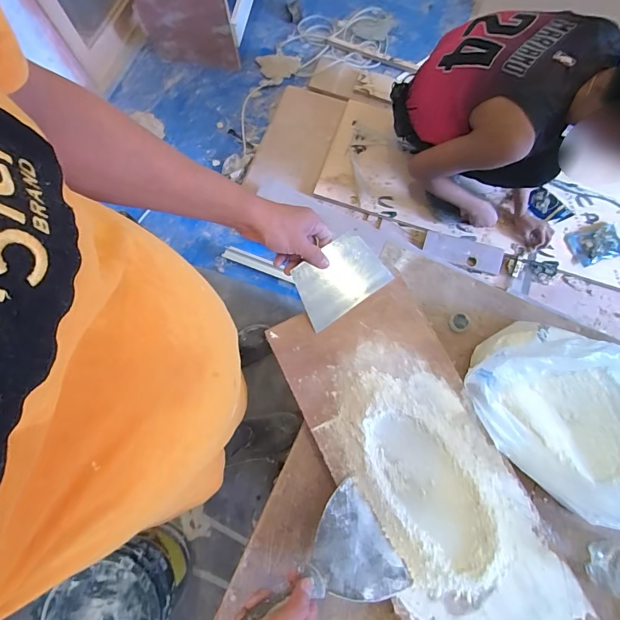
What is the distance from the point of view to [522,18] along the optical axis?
0.971 metres

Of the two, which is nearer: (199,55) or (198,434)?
(198,434)

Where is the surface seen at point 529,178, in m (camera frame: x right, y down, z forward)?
(0.639, -0.382, 1.118)

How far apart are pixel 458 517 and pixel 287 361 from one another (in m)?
0.316

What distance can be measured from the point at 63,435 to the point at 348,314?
0.444 metres

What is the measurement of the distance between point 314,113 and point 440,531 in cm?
169.6

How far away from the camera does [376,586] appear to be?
19.54 inches

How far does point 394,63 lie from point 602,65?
3.737 ft

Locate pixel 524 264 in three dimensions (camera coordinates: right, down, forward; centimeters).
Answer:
(82.6, -17.5, 148.3)

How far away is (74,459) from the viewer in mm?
217

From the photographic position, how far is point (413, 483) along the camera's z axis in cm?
53.2

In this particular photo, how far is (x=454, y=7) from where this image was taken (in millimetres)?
1953

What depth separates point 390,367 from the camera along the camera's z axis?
580 millimetres

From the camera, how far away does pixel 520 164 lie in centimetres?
109.5

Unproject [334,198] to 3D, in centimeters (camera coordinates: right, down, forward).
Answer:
(10.0, -45.8, 157.8)

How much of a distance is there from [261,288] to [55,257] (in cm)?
141.0

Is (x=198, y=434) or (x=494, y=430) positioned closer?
(x=198, y=434)

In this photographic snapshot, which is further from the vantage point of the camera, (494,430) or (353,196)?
(353,196)

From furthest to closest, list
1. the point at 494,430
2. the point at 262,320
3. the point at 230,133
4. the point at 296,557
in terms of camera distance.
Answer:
1. the point at 230,133
2. the point at 262,320
3. the point at 296,557
4. the point at 494,430

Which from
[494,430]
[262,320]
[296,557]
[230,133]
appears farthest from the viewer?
[230,133]

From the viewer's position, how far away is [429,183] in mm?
1281

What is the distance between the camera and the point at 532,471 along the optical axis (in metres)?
0.488

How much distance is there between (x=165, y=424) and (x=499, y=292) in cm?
57.0
